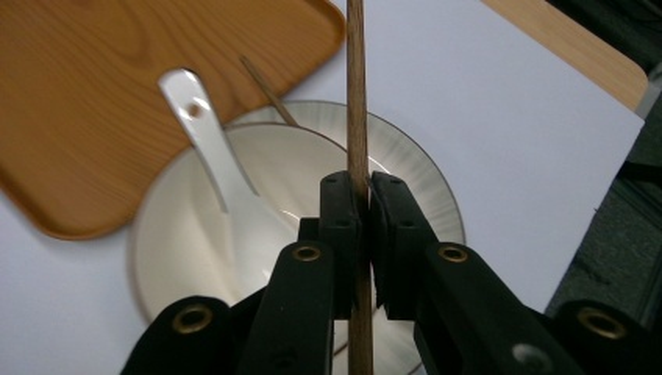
Prompt: From where this photo was taken, how far away is the white ceramic spoon at pixel (x=211, y=147)?
Options: 6.3 inches | 11.4 inches
Response: 6.3 inches

Prompt: In this photo, does the plate at pixel (x=422, y=180) lie less than 6 inches from the point the shot was taken from?
Options: No | Yes
Response: No

Prompt: dist the white ceramic spoon at pixel (x=211, y=147) to the plate at pixel (x=422, y=180)?
Options: 2.9 inches | 5.3 inches
Response: 5.3 inches

Prompt: Depth-wise, the surface at (x=152, y=42) or the chopstick at pixel (x=356, y=94): which comes first?
Options: the chopstick at pixel (x=356, y=94) | the surface at (x=152, y=42)
Response: the chopstick at pixel (x=356, y=94)

